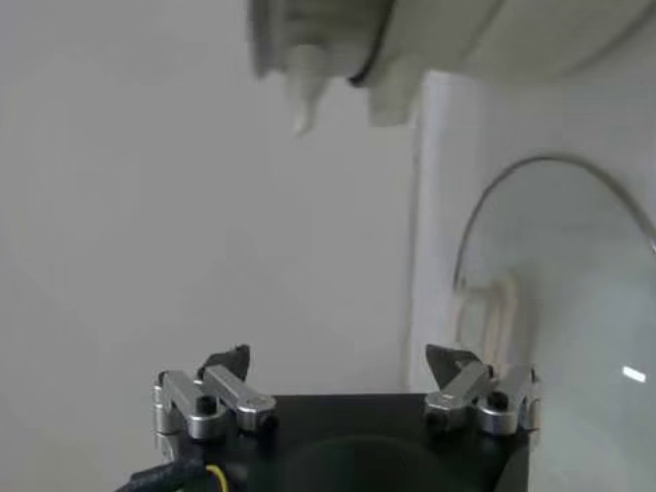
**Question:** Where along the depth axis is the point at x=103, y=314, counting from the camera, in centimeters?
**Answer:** Roughly 63.4 cm from the viewpoint.

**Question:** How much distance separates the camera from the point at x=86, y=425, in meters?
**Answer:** That's 0.665 m.

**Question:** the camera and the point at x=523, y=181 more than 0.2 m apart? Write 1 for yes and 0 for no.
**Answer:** 1

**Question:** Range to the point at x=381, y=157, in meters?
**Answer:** Roughly 0.631 m from the viewpoint.

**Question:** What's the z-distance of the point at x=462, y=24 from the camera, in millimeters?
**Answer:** Approximately 241 mm.

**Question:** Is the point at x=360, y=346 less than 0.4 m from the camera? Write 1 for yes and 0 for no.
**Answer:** 0

